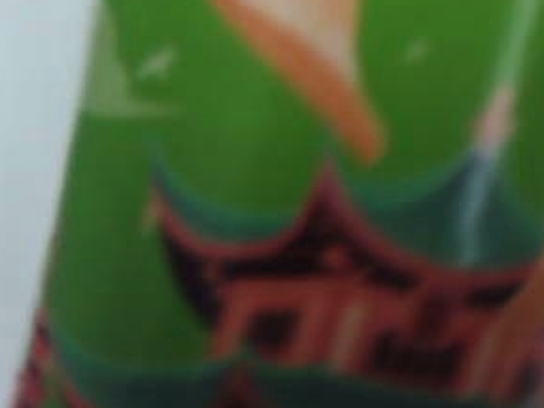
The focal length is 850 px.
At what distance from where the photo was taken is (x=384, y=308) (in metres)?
0.070

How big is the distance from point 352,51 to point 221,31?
1.1cm

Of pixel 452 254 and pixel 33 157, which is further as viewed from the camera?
pixel 33 157

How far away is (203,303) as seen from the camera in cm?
7.2

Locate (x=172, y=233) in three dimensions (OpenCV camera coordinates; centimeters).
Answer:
(-0.8, 0.2, 7.2)

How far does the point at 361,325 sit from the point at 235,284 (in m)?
0.011

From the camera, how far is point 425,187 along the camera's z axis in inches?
2.65

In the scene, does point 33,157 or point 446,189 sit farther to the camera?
point 33,157

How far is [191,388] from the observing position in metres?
0.075

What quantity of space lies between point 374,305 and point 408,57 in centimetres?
2.0

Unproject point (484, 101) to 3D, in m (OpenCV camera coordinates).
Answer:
(0.016, -0.008, 0.065)

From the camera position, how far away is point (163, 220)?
7.2 centimetres

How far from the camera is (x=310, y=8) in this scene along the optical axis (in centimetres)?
6.4

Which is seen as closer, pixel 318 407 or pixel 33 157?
pixel 318 407

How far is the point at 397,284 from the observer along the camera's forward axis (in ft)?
0.229

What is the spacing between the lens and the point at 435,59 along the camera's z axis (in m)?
0.064

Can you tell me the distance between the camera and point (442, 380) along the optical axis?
73 mm

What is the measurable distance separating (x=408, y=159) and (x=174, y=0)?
0.89 inches

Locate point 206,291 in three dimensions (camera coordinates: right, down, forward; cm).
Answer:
(-0.5, 0.7, 7.2)
